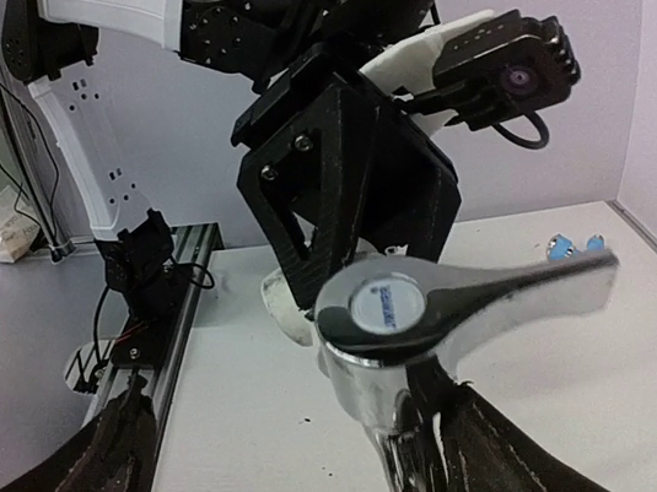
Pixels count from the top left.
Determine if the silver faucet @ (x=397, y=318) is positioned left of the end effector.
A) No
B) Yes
A
